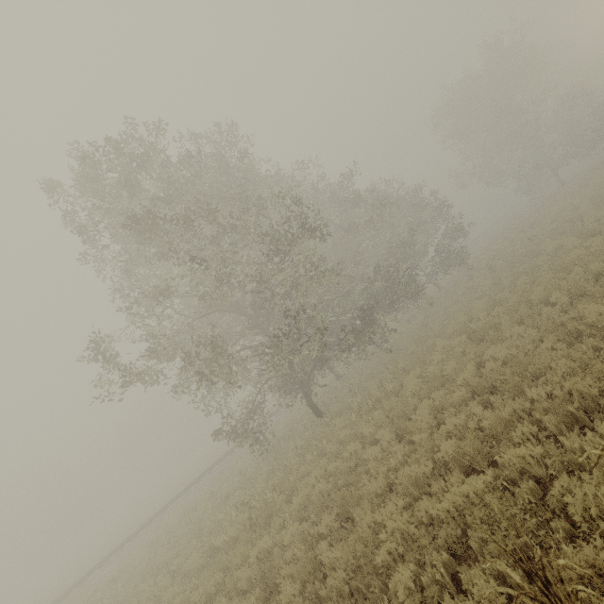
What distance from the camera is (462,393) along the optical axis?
26.6ft

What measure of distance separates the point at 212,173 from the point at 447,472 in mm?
15168

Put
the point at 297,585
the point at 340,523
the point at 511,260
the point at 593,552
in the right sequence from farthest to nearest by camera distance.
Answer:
the point at 511,260, the point at 340,523, the point at 297,585, the point at 593,552

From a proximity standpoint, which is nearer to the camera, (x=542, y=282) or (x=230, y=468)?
(x=542, y=282)

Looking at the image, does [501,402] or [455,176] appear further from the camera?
[455,176]

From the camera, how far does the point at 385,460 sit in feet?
27.1

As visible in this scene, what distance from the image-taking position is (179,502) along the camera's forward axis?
23.7m

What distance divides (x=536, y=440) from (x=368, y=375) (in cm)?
1206

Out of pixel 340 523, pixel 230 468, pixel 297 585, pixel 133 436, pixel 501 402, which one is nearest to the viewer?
pixel 297 585

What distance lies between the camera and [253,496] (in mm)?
11820

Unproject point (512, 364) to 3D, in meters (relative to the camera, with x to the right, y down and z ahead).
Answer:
(5.51, 1.64, 7.88)

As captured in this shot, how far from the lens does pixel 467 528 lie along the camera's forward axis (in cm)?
470

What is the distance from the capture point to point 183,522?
645 inches

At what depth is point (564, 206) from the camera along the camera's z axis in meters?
22.8

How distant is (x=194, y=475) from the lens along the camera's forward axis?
109ft

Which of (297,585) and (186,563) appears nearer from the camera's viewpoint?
(297,585)

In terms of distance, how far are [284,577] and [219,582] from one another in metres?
2.79

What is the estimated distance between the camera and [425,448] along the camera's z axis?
707 centimetres
